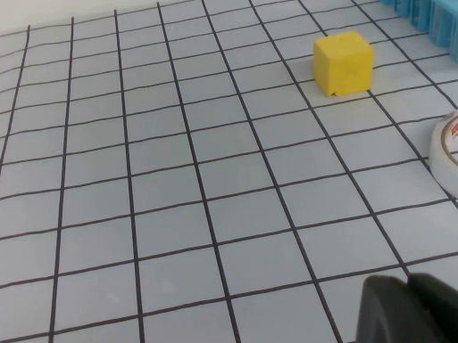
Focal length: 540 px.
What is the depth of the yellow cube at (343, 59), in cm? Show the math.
Physical size ≈ 5.0 cm
Edges: (342, 33), (345, 94)
Size in the image = sqrt((345 - 342)^2 + (94 - 33)^2) = 61 px
Distance from the camera = focal length * physical size / size in the image = 540 * 5.0 / 61 = 44.3 cm
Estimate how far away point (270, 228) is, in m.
0.35
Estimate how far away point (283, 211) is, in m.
0.36
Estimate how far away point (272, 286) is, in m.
0.32
